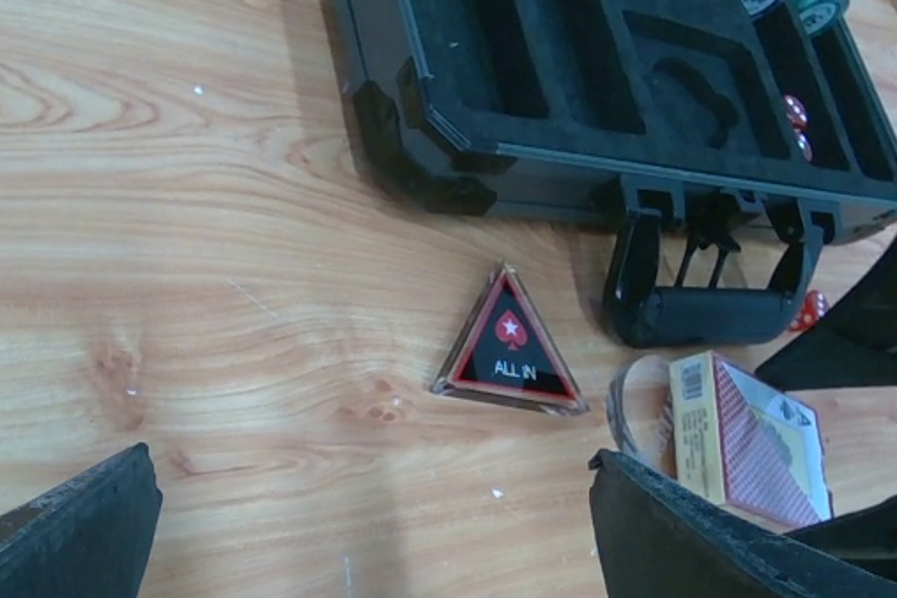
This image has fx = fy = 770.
Is the separation between the dark red triangle and the tool tip below 0.07 m? Return a boolean. Answer: False
